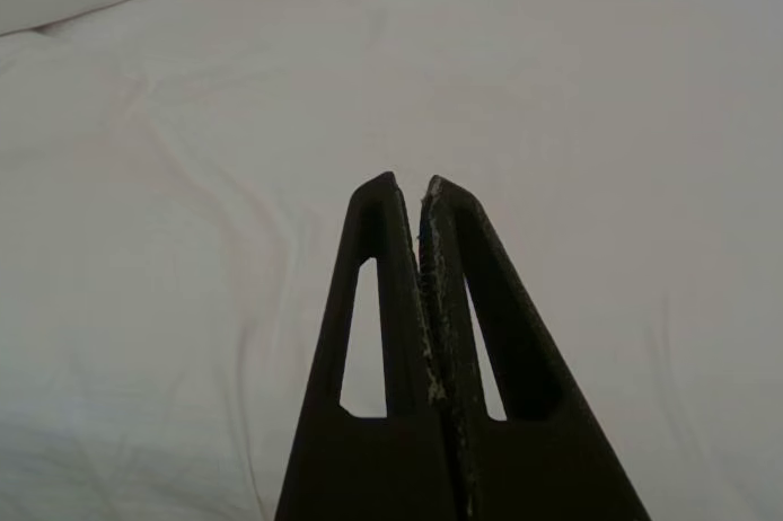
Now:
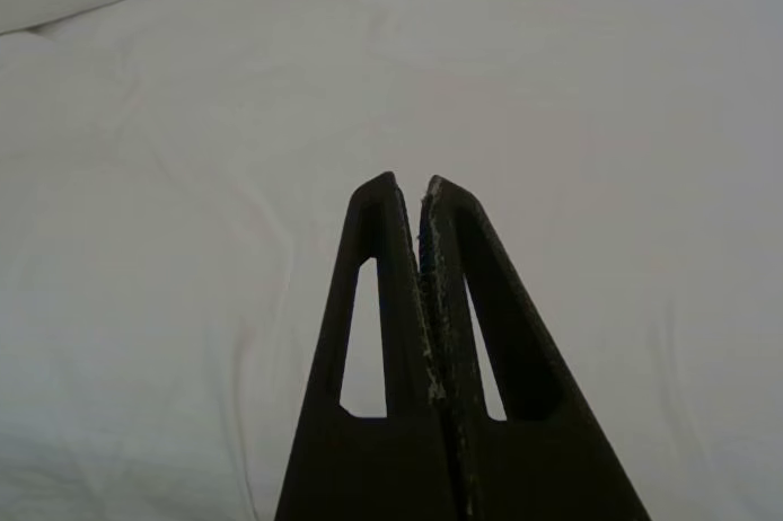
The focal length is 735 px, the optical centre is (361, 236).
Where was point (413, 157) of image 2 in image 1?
[413, 154]
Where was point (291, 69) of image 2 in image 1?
[293, 68]
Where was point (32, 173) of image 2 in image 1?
[38, 169]
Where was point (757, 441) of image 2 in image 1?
[750, 429]
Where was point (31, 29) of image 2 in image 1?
[36, 29]
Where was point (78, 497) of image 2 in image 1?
[85, 485]
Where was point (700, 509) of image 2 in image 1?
[694, 495]
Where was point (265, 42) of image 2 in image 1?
[267, 42]
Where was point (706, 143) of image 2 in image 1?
[701, 141]
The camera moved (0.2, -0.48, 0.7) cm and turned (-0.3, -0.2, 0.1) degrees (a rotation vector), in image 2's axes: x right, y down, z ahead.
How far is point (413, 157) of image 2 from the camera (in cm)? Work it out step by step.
Match in image 1: (413, 154)
Lens distortion: small
Corrected for the turn = (413, 154) rotated by (0.3, 0.2, -0.1) degrees = (415, 150)
Parallax in y = 150 − 157 = -7 px, too small to triangulate
Estimated depth ≈ 42.5 cm
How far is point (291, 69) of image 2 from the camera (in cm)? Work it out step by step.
Match in image 1: (293, 68)
Lens distortion: small
Corrected for the turn = (293, 68) rotated by (0.3, 0.2, -0.1) degrees = (295, 64)
Parallax in y = 64 − 69 = -5 px, too small to triangulate
Estimated depth ≈ 49.7 cm
